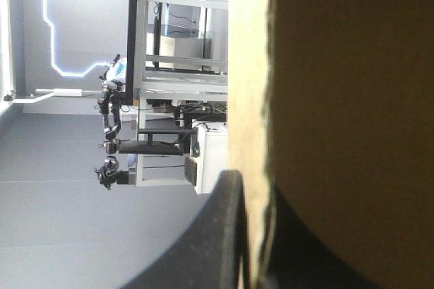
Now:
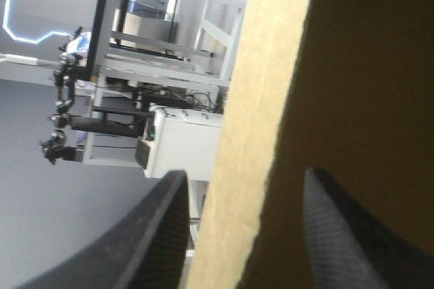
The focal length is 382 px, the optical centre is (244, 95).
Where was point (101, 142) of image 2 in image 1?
[150, 164]
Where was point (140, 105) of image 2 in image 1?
[183, 123]
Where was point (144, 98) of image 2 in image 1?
[185, 115]
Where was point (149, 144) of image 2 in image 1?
[196, 160]
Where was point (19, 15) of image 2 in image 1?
[65, 52]
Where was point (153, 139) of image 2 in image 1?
[198, 154]
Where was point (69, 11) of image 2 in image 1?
[108, 42]
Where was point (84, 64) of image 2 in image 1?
[124, 90]
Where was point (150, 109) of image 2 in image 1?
[193, 126]
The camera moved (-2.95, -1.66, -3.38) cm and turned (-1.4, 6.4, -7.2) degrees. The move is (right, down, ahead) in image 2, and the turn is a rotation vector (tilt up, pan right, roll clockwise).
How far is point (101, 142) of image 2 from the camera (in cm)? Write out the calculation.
Match in image 1: (150, 164)
Lens distortion: small
With the camera's turn undone = (150, 164) rotated by (1.4, -6.4, 7.2) degrees = (96, 141)
Shift in x = 96 - 101 = -5 px, too small to triangulate
Estimated depth ≈ 315.7 cm
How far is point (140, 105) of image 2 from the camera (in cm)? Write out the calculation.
Match in image 1: (183, 123)
Lens distortion: small
With the camera's turn undone = (183, 123) rotated by (1.4, -6.4, 7.2) degrees = (136, 103)
Shift in x = 136 - 140 = -4 px, too small to triangulate
Estimated depth ≈ 298.5 cm
